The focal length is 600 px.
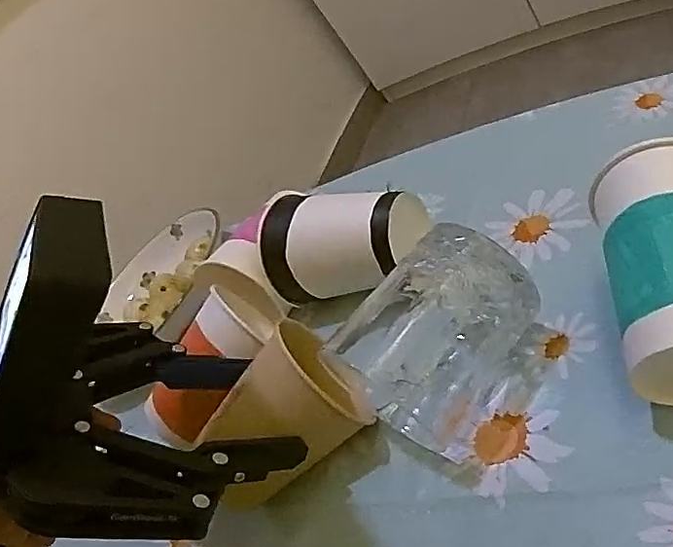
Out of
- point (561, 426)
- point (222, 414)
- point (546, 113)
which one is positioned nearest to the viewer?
point (561, 426)

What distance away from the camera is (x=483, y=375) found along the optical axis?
27.2cm

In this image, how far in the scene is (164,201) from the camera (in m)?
1.074

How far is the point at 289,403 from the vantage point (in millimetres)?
282

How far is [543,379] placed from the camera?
0.858 ft

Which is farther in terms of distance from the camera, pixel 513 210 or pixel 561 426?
pixel 513 210

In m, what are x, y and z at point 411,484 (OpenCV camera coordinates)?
(0.034, 0.099, 0.267)

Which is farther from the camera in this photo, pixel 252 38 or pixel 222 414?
pixel 252 38

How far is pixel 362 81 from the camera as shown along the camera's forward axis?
5.694 feet

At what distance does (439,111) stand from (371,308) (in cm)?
134.4

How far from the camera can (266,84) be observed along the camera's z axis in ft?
4.560

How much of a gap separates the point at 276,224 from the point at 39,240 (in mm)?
198

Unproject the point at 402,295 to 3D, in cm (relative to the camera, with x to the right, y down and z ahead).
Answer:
(2.8, 0.9, 25.7)

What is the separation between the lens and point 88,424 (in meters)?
0.233

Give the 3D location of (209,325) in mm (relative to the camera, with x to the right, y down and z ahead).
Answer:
(-77, 29, 353)

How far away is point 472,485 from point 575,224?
0.525 feet

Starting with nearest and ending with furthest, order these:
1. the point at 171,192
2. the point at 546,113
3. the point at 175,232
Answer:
1. the point at 546,113
2. the point at 175,232
3. the point at 171,192

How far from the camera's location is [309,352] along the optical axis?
0.301 m

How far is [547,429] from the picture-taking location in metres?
0.242

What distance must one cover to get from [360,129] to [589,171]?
52.71 inches

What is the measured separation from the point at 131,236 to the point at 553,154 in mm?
797

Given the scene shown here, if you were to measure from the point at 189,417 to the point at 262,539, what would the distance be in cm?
8.6
